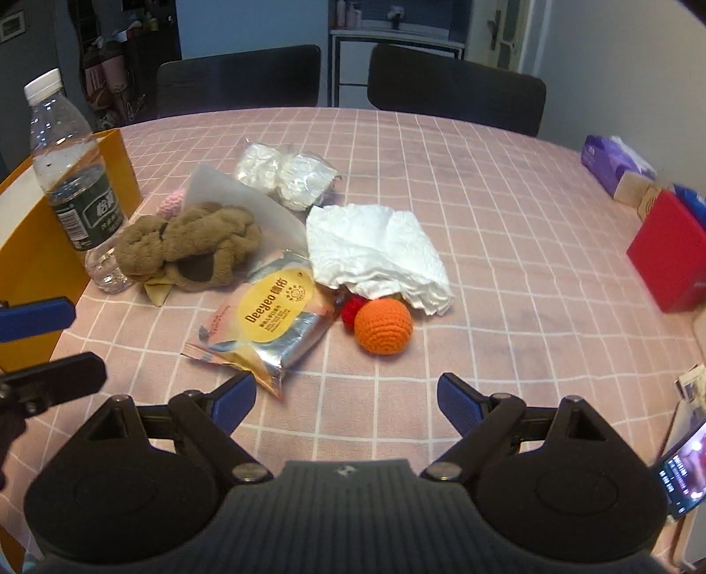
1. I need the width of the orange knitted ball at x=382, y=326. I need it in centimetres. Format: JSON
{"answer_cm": 4.3}
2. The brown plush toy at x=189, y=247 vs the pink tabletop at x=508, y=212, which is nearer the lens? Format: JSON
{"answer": "brown plush toy"}
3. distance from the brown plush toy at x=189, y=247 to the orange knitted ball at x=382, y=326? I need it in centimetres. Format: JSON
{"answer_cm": 16.7}
